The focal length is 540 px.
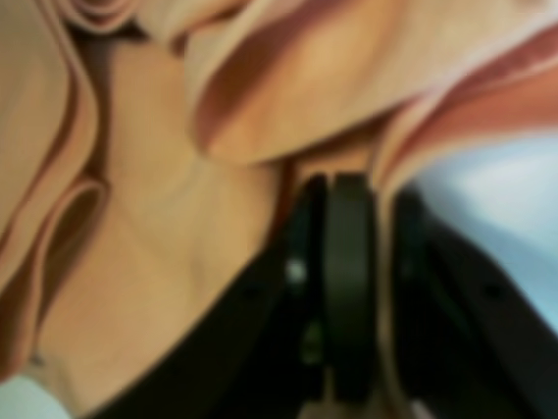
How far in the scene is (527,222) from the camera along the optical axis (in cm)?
12.4

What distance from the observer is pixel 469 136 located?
0.368 ft

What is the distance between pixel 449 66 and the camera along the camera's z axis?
10.7 centimetres

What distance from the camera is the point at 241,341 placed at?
0.076 meters

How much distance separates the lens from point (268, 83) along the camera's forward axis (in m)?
0.133

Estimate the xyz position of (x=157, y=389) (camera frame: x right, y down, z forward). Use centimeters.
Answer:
(-1.4, 2.2, 6.8)

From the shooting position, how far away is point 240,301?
0.280ft

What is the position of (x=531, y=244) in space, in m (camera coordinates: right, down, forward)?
(0.063, 0.009, 0.125)

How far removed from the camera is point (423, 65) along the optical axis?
109 mm

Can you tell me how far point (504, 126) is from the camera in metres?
0.109
